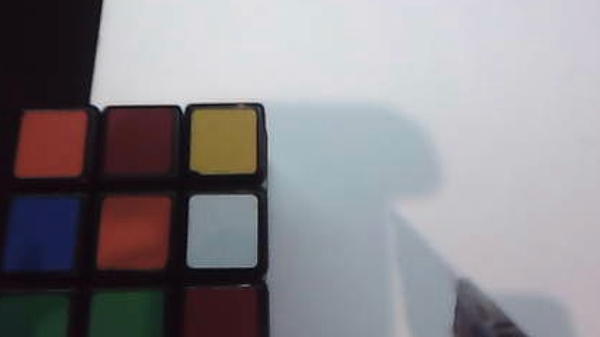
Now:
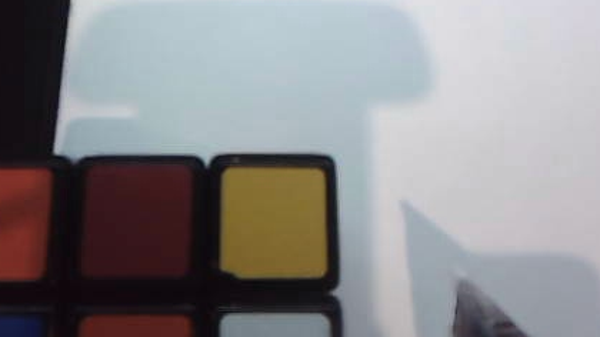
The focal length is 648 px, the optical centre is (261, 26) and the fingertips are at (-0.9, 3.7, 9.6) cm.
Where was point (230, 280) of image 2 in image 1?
[196, 176]
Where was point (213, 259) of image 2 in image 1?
[186, 162]
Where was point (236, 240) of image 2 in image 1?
[200, 150]
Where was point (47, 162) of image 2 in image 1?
[84, 109]
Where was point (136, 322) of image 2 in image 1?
[137, 200]
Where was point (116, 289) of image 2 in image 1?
[125, 181]
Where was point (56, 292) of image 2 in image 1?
[89, 184]
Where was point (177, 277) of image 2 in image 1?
[164, 172]
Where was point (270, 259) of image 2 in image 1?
[221, 162]
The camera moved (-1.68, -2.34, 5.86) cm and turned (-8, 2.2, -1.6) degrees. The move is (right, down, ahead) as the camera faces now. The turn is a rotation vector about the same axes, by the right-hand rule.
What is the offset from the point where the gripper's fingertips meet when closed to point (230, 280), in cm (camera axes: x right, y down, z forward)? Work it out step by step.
In image 1: (196, 176)
Lens distortion: small
With the camera's turn undone = (196, 176) rotated by (8, -2.2, 1.6) degrees = (170, 81)
Parallax in y = 81 − 280 = -199 px
Pixels from centre = 81 − 26 = 55 px
Depth = (focal length × move down − pixels from centre × move ahead) / parallax = (648 × (-2.34) − 55 × 5.86) / (-199) = (-1516.32 − 322.3) / (-199) = -1838.62 / (-199) = 9.2 cm
Right of the camera = (x − centre x) × depth / focal length = (230 − 261) × 9.2 / 648 = -0.4 cm
Down from the camera = (y − centre y) × depth / focal length = (280 − 26) × 9.2 / 648 = 3.6 cm
Offset = (right, down, depth) − fingertips = (-0.4, 3.6, 9.2) − (-0.9, 3.7, 9.6) = (0.5, -0.1, -0.4) cm
Between the fingers? yes
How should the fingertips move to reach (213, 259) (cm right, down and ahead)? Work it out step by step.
In image 1: (186, 162)
Lens distortion: small
With the camera's turn undone = (186, 162) rotated by (8, -2.2, 1.6) degrees = (160, 68)
Parallax in y = 68 − 259 = -191 px
Pixels from centre = 68 − 26 = 42 px
Depth = (focal length × move down − pixels from centre × move ahead) / parallax = (648 × (-2.34) − 42 × 5.86) / (-191) = (-1516.32 − 246.12) / (-191) = -1762.44 / (-191) = 9.2 cm
Right of the camera = (x − centre x) × depth / focal length = (213 − 261) × 9.2 / 648 = -0.7 cm
Down from the camera = (y − centre y) × depth / focal length = (259 − 26) × 9.2 / 648 = 3.3 cm
Offset = (right, down, depth) − fingertips = (-0.7, 3.3, 9.2) − (-0.9, 3.7, 9.6) = (0.2, -0.4, -0.4) cm
Between the fingers? yes
